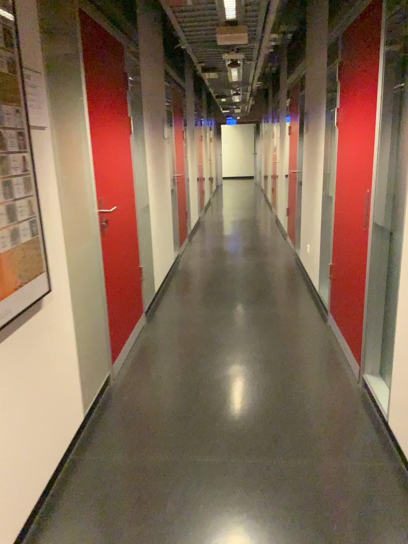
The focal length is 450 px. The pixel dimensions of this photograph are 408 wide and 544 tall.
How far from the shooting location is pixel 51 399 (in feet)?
6.22

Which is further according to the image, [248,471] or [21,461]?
[248,471]

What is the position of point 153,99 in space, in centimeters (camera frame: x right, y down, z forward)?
(-46, -152, 413)

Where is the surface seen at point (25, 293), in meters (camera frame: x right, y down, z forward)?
(-0.65, 0.10, 1.65)

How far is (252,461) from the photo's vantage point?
2068mm

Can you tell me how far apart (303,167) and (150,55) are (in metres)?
1.89

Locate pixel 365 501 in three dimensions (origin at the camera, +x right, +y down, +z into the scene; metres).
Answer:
(0.65, 0.95, 1.82)

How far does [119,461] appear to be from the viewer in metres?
2.10

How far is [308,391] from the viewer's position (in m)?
2.63

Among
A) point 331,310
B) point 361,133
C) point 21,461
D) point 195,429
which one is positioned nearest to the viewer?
point 21,461

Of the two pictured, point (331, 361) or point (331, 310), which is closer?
point (331, 361)

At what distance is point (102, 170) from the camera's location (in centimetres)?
271

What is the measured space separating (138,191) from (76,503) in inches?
98.2

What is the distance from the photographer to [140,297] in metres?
3.70

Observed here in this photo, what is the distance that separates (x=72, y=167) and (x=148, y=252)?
1801mm

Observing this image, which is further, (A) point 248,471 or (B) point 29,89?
(A) point 248,471

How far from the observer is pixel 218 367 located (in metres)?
2.96

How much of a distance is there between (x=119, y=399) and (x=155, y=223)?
200cm

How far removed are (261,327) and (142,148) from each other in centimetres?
181

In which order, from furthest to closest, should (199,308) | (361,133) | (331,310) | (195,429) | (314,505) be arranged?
(199,308) → (331,310) → (361,133) → (195,429) → (314,505)

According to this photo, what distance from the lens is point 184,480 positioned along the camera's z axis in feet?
6.45

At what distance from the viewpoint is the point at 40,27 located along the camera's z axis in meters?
1.96

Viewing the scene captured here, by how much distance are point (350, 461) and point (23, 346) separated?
1.50 meters
